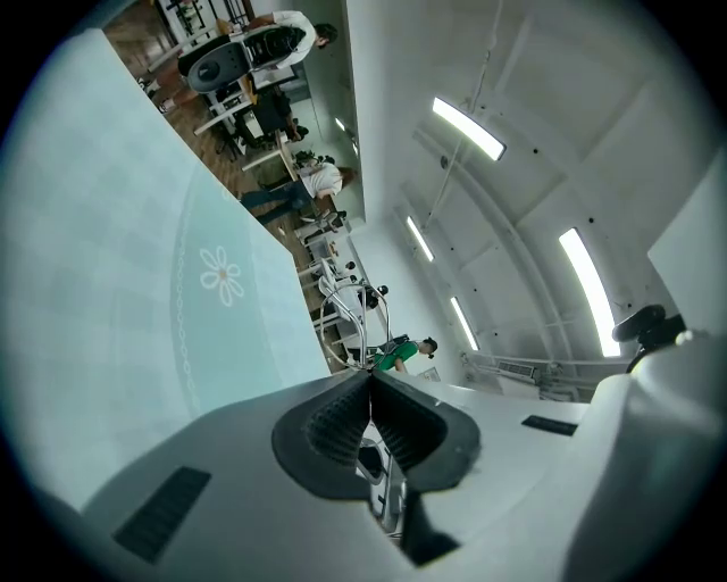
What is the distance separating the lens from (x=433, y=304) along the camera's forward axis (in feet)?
14.405

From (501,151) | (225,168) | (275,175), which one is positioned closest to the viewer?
(501,151)

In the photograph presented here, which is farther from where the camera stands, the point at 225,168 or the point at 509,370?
the point at 509,370

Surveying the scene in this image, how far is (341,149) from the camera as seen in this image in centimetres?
471.5

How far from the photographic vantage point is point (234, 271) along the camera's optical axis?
367 millimetres

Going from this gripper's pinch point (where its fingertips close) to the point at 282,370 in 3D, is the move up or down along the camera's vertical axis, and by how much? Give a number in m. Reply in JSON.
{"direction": "down", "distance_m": 0.170}

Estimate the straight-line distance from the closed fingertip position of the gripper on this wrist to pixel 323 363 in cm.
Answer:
70.3

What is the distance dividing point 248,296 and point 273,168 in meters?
4.764

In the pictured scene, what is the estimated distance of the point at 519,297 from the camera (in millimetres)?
2423

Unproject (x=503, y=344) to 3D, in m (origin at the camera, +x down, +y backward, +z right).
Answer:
(1.241, -3.014, 2.932)

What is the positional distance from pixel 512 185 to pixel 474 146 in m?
0.933

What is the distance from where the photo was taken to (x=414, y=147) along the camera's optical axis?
3208mm

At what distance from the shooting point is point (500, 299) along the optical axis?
9.399ft

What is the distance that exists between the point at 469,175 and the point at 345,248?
3474 millimetres

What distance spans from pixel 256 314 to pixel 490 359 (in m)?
4.439

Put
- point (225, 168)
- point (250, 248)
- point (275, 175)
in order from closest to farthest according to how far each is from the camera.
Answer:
point (250, 248), point (225, 168), point (275, 175)

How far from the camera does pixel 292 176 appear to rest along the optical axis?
2455 mm

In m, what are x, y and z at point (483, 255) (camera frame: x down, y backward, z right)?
(-0.624, -2.920, 2.240)

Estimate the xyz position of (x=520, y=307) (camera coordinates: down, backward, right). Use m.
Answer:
(0.359, -2.444, 2.734)

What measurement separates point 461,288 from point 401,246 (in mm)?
2021

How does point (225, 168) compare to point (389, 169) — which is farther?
point (389, 169)

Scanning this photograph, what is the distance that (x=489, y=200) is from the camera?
2.199 meters

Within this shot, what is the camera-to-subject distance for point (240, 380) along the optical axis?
257 millimetres

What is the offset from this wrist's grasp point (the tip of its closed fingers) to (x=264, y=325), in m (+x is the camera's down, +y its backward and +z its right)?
(0.050, -0.307, -0.287)

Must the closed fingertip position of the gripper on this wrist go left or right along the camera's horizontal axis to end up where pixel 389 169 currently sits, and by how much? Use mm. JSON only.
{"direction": "right", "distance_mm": 519}

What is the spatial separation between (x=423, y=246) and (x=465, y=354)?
3.011 metres

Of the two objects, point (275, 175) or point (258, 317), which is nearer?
point (258, 317)
